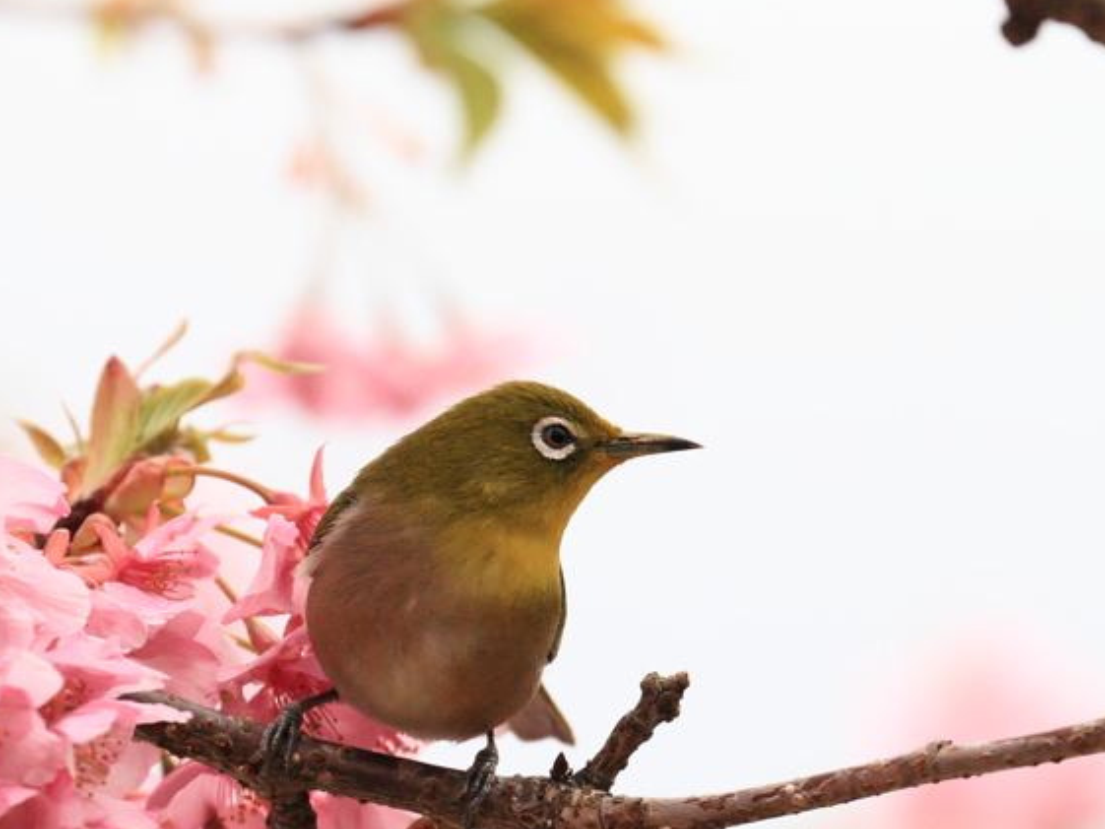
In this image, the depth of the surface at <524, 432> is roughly 43 centimetres.
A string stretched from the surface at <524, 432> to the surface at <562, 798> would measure 12 centimetres.
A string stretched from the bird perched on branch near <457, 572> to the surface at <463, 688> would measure 2 centimetres.
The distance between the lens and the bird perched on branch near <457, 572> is 41 centimetres.
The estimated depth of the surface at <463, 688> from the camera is 39 centimetres.
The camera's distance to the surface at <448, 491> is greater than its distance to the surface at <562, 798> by 9 centimetres.
